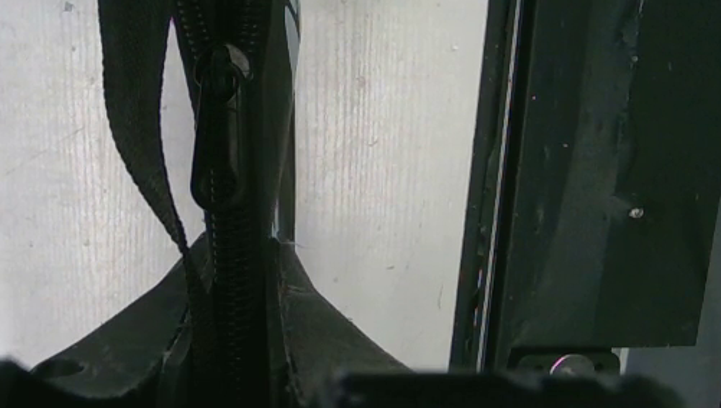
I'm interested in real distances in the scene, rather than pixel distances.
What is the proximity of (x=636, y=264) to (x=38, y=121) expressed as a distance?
14.11 inches

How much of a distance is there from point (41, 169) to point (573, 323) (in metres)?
0.33

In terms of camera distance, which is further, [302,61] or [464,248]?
[464,248]

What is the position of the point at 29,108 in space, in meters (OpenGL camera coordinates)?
(-0.169, 0.048, -0.296)

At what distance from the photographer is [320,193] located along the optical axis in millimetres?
348

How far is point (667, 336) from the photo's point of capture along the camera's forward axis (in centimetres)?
42.8

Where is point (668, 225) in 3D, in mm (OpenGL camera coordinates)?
(184, -12, -408)

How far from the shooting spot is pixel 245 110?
11.2 centimetres

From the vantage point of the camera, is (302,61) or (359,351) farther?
(302,61)

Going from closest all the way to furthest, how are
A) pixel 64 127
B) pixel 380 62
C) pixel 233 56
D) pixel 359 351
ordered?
1. pixel 359 351
2. pixel 233 56
3. pixel 64 127
4. pixel 380 62

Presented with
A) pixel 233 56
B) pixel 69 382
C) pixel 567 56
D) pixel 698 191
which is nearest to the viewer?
pixel 69 382

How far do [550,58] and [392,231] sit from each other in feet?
0.43

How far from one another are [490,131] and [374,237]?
89 mm

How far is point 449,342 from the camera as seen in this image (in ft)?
1.29

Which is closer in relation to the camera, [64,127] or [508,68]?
[64,127]

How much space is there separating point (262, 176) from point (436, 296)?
0.28 meters

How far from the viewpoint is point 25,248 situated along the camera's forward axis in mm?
311

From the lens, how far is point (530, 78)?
367 mm

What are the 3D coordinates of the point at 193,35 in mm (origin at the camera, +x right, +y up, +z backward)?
(-31, 31, -112)

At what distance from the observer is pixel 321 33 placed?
328mm

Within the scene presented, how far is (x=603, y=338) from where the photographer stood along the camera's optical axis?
16.38 inches

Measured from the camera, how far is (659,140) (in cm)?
39.3

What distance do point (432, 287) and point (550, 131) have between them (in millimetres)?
113
